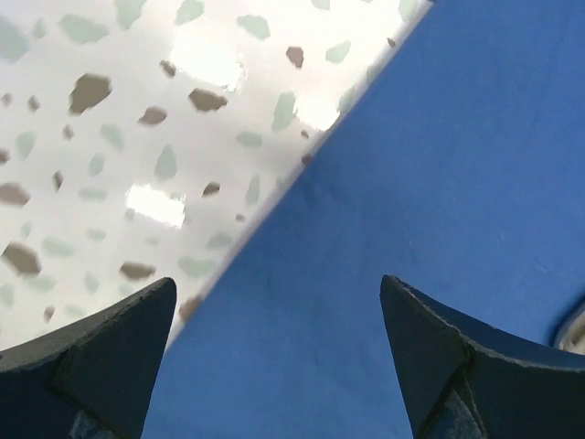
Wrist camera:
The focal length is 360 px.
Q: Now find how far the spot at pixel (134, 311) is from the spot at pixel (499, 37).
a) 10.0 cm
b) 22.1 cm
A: b
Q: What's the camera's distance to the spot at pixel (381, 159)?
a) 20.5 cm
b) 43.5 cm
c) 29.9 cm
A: a
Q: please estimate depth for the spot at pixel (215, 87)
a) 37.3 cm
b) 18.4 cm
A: b
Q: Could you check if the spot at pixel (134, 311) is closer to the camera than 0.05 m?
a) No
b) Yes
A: a
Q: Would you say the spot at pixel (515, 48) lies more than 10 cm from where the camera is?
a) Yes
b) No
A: a
